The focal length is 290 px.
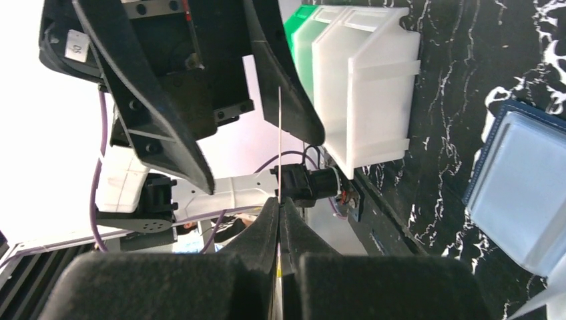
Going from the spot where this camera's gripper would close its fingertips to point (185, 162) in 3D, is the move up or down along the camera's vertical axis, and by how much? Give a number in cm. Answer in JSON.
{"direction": "up", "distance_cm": 1.9}

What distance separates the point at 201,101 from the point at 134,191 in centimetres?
29.1

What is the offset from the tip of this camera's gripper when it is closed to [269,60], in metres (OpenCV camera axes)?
(-0.007, -0.086, 0.039)

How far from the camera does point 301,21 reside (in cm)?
52.9

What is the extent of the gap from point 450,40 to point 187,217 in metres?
0.47

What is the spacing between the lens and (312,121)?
0.17 m

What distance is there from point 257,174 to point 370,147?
282mm

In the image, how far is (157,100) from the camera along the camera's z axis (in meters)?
0.14

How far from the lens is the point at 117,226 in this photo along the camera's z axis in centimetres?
47.9

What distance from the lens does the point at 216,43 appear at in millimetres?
198

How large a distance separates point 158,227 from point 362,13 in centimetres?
46.1

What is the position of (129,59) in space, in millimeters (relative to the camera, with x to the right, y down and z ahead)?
(-70, -47, 130)

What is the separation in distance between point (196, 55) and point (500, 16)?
21.7 centimetres

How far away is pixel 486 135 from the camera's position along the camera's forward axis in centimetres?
23.6

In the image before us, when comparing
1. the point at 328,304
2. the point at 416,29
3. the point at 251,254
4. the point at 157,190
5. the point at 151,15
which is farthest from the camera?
the point at 157,190

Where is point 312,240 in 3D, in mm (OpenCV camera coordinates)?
(9, 23, 86)

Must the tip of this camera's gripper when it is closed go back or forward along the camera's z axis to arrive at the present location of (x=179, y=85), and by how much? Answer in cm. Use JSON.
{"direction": "forward", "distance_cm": 4.0}

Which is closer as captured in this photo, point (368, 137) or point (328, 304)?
point (328, 304)

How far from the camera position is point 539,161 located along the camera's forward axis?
183mm

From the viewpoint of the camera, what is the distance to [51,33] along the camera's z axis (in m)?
0.20

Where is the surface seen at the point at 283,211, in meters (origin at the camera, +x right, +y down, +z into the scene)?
(0.000, 0.020, 0.118)

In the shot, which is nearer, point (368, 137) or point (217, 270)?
point (217, 270)

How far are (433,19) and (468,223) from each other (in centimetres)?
19.6

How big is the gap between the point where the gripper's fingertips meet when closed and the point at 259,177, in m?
0.42

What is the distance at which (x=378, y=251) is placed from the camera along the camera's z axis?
494 millimetres

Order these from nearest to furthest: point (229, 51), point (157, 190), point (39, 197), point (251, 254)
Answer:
1. point (251, 254)
2. point (229, 51)
3. point (157, 190)
4. point (39, 197)

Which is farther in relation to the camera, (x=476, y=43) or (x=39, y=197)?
(x=39, y=197)
